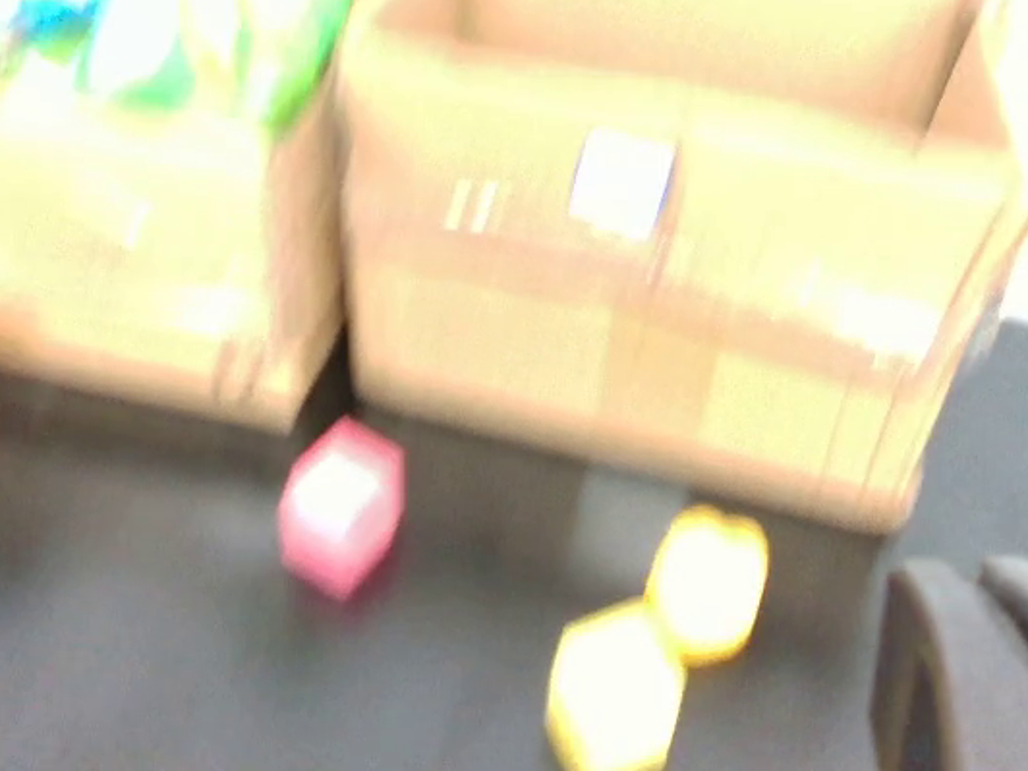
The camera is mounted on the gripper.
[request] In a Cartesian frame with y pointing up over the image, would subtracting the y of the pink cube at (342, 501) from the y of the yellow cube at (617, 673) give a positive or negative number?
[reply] Negative
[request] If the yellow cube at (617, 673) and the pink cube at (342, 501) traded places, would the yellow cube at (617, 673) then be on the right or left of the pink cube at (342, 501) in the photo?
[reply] Left
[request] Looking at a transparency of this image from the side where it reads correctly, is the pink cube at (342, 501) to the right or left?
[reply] Left
